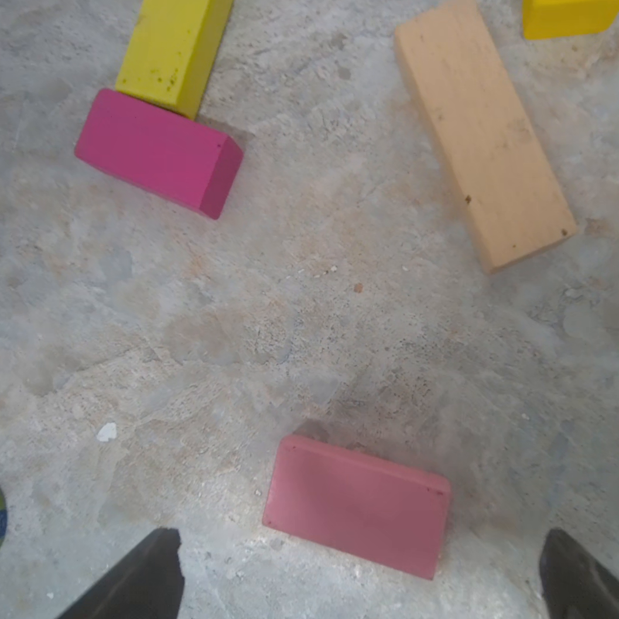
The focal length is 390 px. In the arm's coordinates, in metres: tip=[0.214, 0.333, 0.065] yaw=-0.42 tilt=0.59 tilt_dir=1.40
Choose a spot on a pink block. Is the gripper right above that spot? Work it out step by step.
Pink block: at (367, 506)
Spot straight below the gripper: (376, 495)
Error right in the picture ≈ -0.003 m
Error up in the picture ≈ -0.003 m
Picture right, in the arm's axes = (cos(yaw), sin(yaw)) = (cos(-0.42), sin(-0.42)) = (0.913, -0.408)
Picture up, in the arm's axes = (-sin(yaw), cos(yaw)) = (0.408, 0.913)
Move = error right * picture right + error up * picture up = -0.003 * (0.913, -0.408) + (-0.003) * (0.408, 0.913) = (-0.004, -0.002) m
Goal = tip + move = (0.214, 0.333) + (-0.004, -0.002) = (0.210, 0.331) m
Distance to move = sqrt((-0.004)^2 + (-0.002)^2) = 0.004 m
Lined up (within 0.02 m)? 0.004 < 0.02, so yes
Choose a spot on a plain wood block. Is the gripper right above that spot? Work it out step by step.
Plain wood block: at (457, 78)
Spot straight below the gripper: (376, 495)
Error right in the picture ≈ 0.030 m
Error up in the picture ≈ 0.135 m
Picture right, in the arm's axes = (cos(yaw), sin(yaw)) = (cos(-0.42), sin(-0.42)) = (0.913, -0.408)
Picture up, in the arm's axes = (-sin(yaw), cos(yaw)) = (0.408, 0.913)
Move = error right * picture right + error up * picture up = 0.030 * (0.913, -0.408) + 0.135 * (0.408, 0.913) = (0.082, 0.111) m
Goal = tip + move = (0.214, 0.333) + (0.082, 0.111) = (0.296, 0.444) m
Distance to move = sqrt(0.082^2 + 0.111^2) = 0.138 m
Lined up (within 0.02 m)? 0.138 >= 0.02, so no
